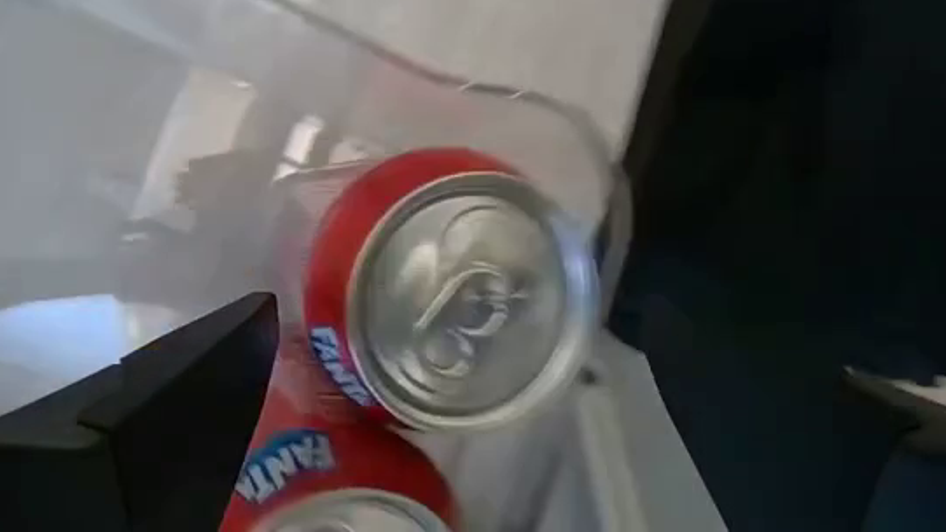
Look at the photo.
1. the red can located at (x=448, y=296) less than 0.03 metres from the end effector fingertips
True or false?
true
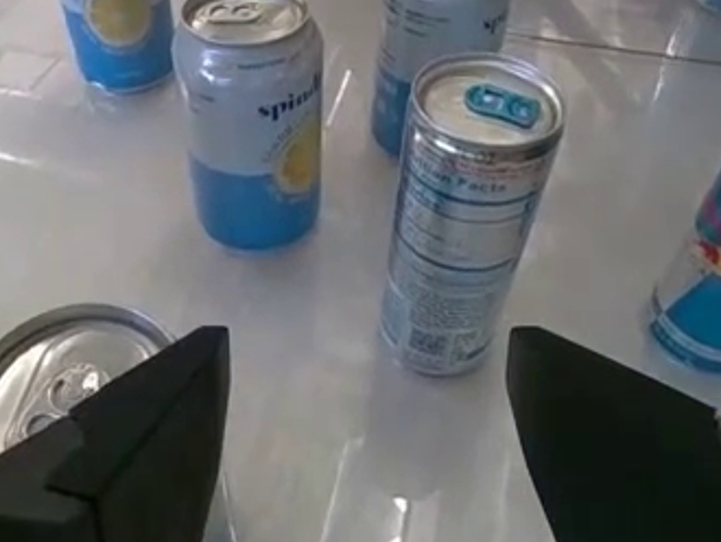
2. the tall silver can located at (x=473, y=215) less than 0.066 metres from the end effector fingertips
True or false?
false
